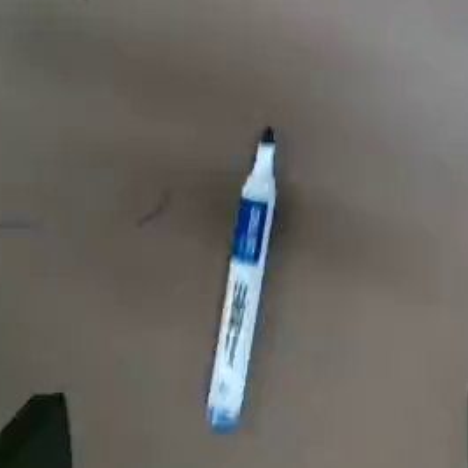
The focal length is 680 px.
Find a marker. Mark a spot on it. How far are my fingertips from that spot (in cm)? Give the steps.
Where the fingertips would meet: pixel (275, 395), depth ≈ 15.6 cm
Marker: pixel (244, 291), depth ≈ 29.5 cm
Ahead = object depth - fingertip depth = 29.5 - 15.6 = 13.9 cm
Right of the fingertips ≈ -2.1 cm
Down from the fingertips ≈ 0.4 cm
Total distance = √(ahead² + right² + down²) = √(13.9² + (-2.1)² + 0.4²) = 14.1 cm
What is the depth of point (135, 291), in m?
0.307
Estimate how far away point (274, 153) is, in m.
0.297
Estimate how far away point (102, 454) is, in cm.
31.8
